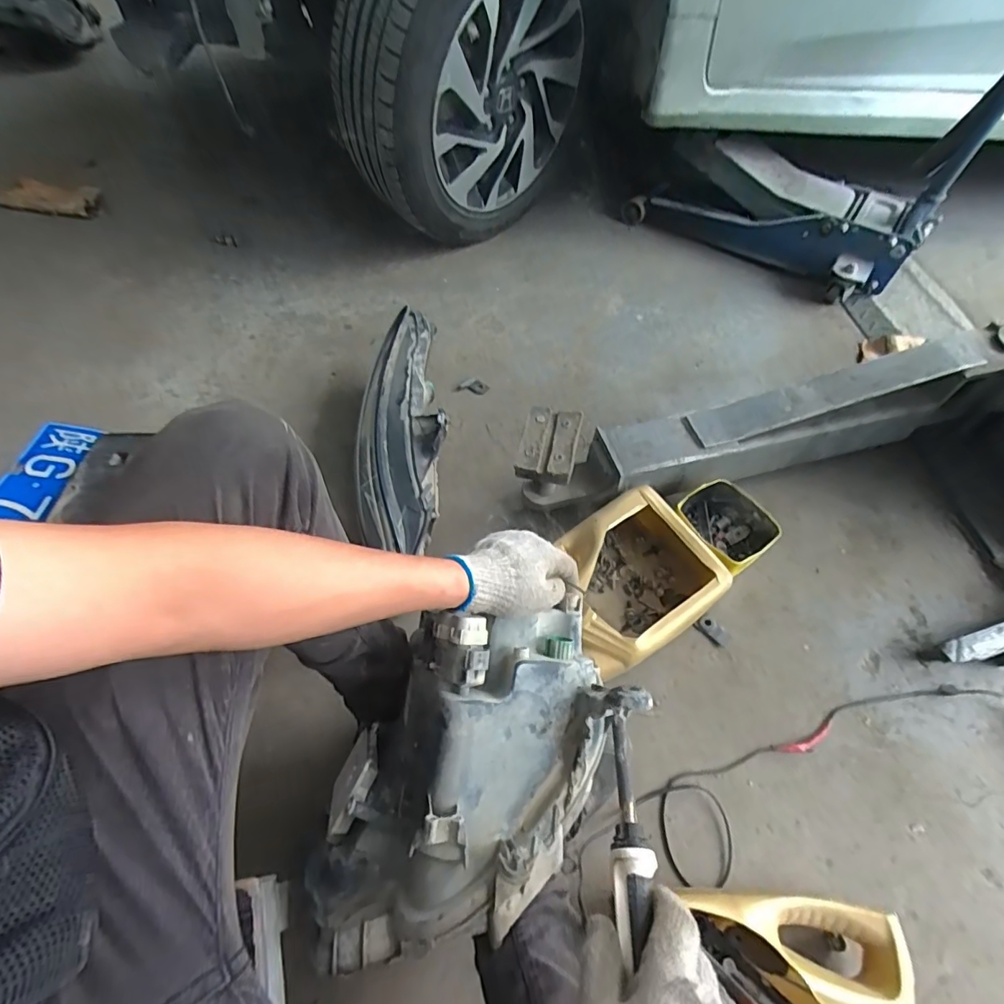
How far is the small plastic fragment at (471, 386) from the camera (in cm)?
103.7
